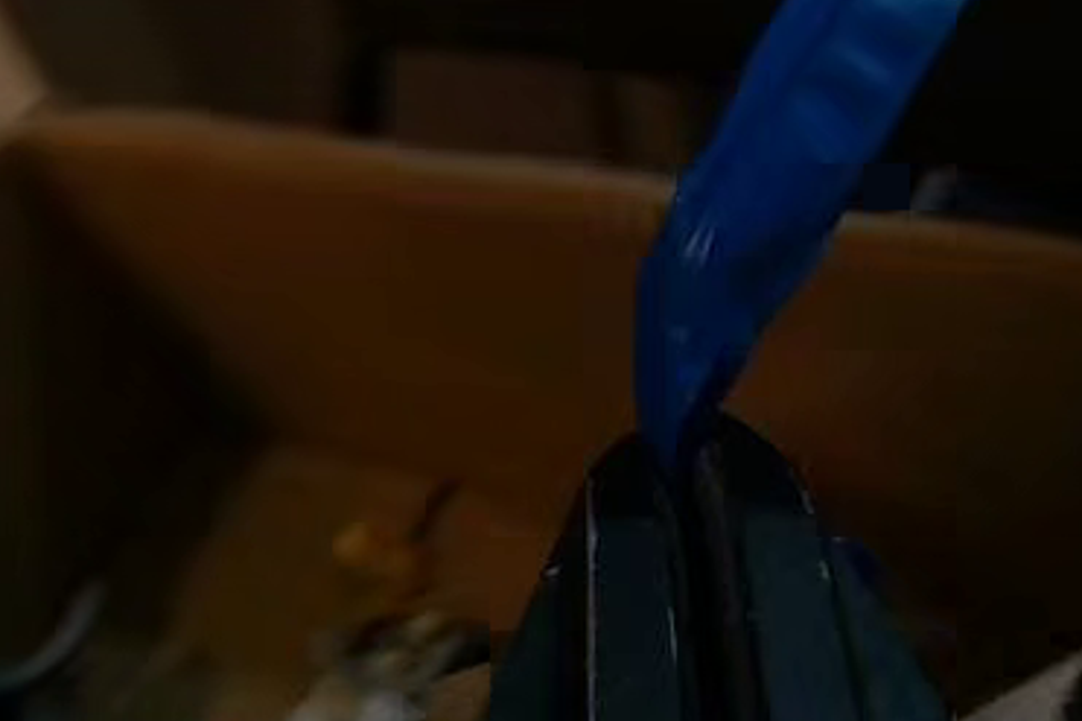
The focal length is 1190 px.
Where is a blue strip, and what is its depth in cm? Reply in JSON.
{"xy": [794, 173], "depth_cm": 9.8}
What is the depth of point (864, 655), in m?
0.076
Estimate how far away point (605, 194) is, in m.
0.324
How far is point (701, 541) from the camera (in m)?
0.089
